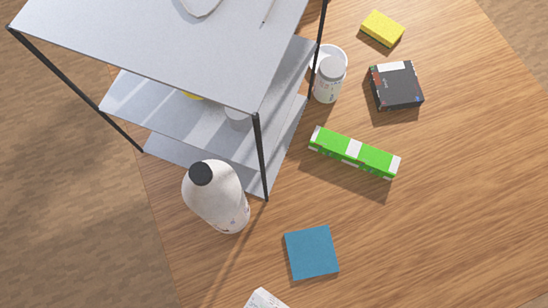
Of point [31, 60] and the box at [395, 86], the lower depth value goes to the box at [395, 86].
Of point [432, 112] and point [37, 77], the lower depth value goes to point [432, 112].
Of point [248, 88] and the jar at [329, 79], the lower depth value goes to point [248, 88].
